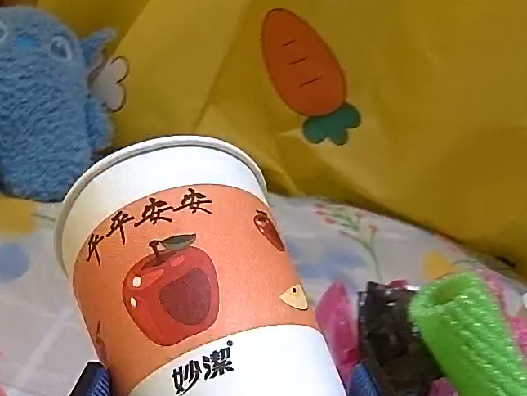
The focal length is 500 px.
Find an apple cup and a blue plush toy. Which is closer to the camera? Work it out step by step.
Apple cup: at (189, 294), depth ≈ 10.8 cm
Blue plush toy: at (3, 110), depth ≈ 36.5 cm
Comparison: 10.8 < 36.5
Closer to the camera: apple cup
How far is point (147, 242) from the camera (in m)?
0.116
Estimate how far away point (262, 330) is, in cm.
10.4
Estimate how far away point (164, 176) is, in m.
0.124
